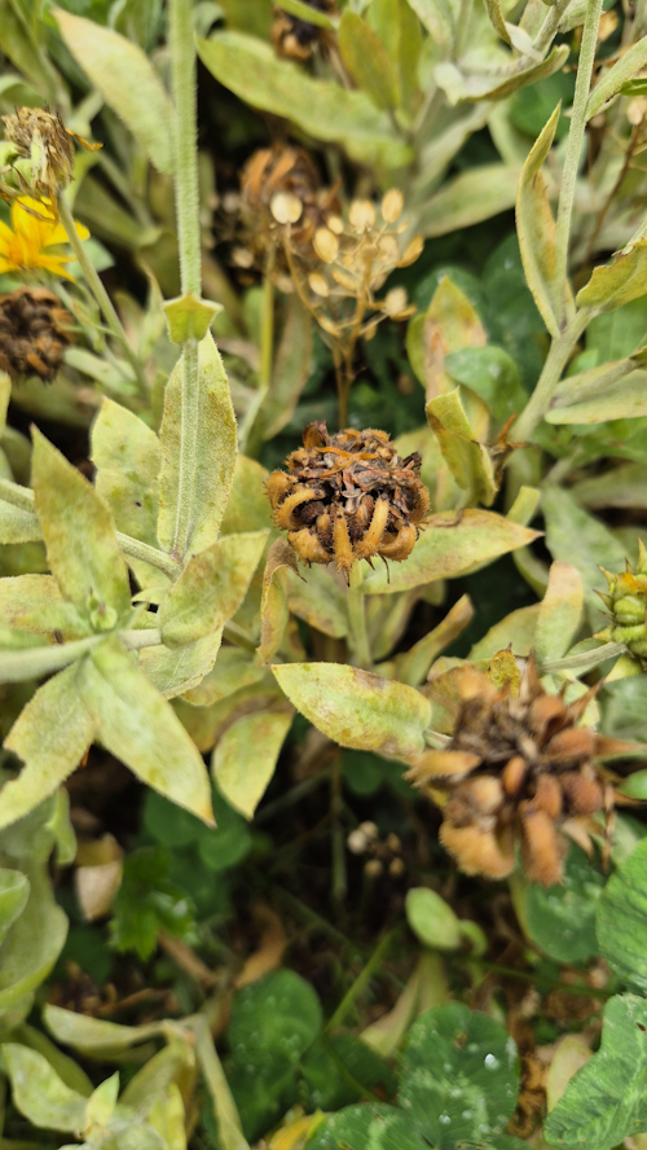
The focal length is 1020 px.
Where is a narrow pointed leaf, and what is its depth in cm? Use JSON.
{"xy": [205, 452], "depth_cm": 16.4}
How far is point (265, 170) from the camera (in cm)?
21.7
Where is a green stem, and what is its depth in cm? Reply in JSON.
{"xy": [98, 292], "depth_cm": 18.1}
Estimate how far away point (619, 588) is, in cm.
16.4
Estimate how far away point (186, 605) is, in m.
0.152
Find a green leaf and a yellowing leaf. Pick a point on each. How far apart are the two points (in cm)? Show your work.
Green leaf: pixel (540, 231), depth ≈ 17.6 cm
Yellowing leaf: pixel (357, 707), depth ≈ 16.2 cm
Gap in the image plane ≈ 8.6 cm
Depth gap = 17.6 - 16.2 = 1.4 cm
Total distance = √(gap in the image plane² + depth gap²) = √(8.6² + 1.4²) = 8.7 cm
